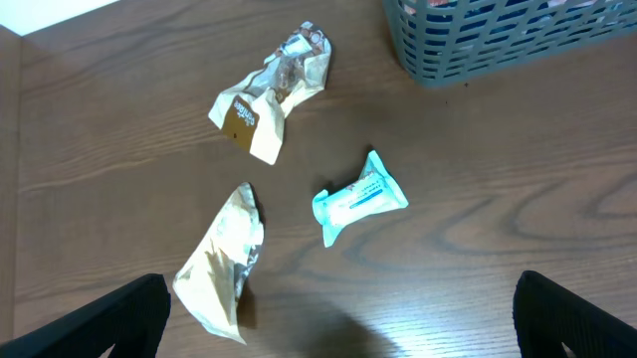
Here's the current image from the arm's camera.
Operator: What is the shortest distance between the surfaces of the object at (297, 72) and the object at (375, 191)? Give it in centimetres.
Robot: 9.6 cm.
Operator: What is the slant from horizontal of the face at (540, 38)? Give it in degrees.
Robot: 82 deg.
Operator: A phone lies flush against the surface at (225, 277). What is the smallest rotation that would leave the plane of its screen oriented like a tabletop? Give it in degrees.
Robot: 72 deg.
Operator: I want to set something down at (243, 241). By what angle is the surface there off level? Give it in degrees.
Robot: 46 deg.
